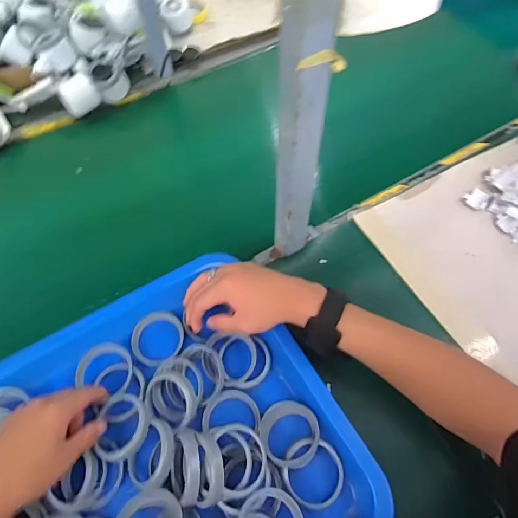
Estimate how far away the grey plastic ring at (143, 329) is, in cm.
47.1
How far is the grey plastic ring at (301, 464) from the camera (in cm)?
38.9
